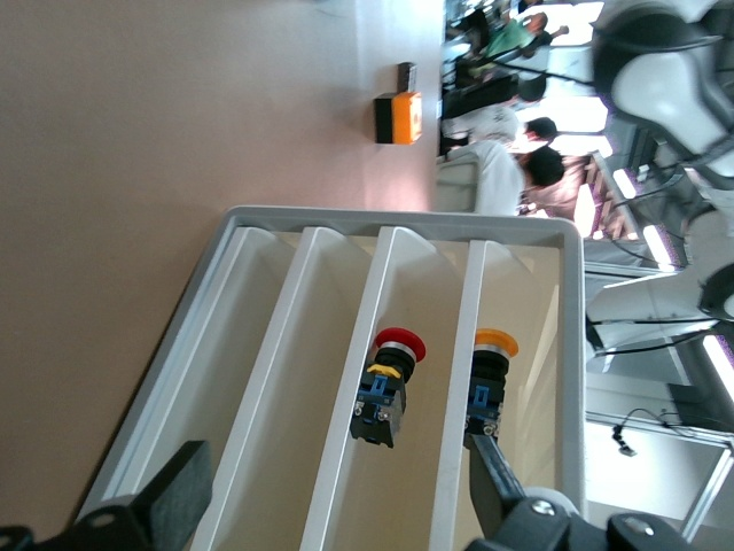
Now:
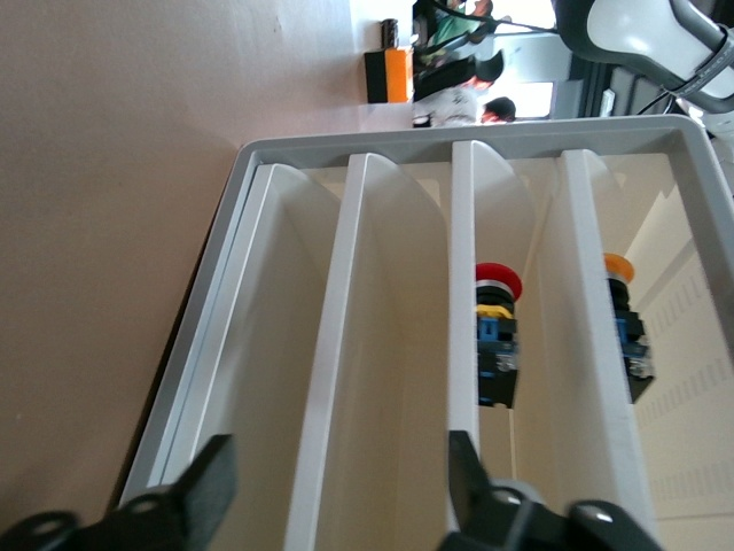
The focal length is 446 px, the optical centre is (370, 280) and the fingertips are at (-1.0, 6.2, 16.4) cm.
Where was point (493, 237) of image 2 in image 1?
[422, 300]
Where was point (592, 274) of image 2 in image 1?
[461, 351]
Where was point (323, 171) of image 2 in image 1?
[290, 234]
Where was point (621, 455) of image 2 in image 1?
[443, 496]
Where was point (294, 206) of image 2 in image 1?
[267, 255]
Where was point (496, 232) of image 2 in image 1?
[424, 296]
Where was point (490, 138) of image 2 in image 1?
[415, 224]
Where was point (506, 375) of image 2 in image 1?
[380, 423]
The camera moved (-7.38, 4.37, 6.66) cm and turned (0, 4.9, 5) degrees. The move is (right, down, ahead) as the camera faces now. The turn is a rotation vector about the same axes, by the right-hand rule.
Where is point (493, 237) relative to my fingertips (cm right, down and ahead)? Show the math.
Match in image 1: (422, 300)
Lens distortion: small
With the camera's turn undone = (422, 300) rotated by (0, -4.9, -5) degrees = (385, 297)
Disparity in x = 385 − 493 = -108 px
Pixels from centre = 385 − 370 = 15 px
Depth = (focal length × move right − pixels from centre × move ahead) / disparity = (446 × (-7.38) − 15 × 6.66) / (-108) = (-3291.48 − 99.9) / (-108) = -3391.38 / (-108) = 31.4 cm
Right of the camera = (x − centre x) × depth / focal length = (493 − 370) × 31.4 / 446 = 8.7 cm
Down from the camera = (y − centre y) × depth / focal length = (237 − 280) × 31.4 / 446 = -3.0 cm
Offset = (right, down, depth) − fingertips = (8.7, -3.0, 31.4) − (-1.0, 6.2, 16.4) = (9.7, -9.2, 15.0) cm
Is that point where the fingertips would close? no
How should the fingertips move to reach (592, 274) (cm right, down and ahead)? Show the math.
Match in image 1: (461, 351)
Lens distortion: small
With the camera's turn undone = (461, 351) rotated by (0, -4.9, -5) degrees = (428, 344)
Disparity in x = 428 − 592 = -164 px
Pixels from centre = 428 − 370 = 58 px
Depth = (focal length × move right − pixels from centre × move ahead) / disparity = (446 × (-7.38) − 58 × 6.66) / (-164) = (-3291.48 − 386.28) / (-164) = -3677.76 / (-164) = 22.4 cm
Right of the camera = (x − centre x) × depth / focal length = (592 − 370) × 22.4 / 446 = 11.1 cm
Down from the camera = (y − centre y) × depth / focal length = (274 − 280) × 22.4 / 446 = -0.3 cm
Offset = (right, down, depth) − fingertips = (11.1, -0.3, 22.4) − (-1.0, 6.2, 16.4) = (12.1, -6.5, 6.0) cm
Is that point where the fingertips would close? no
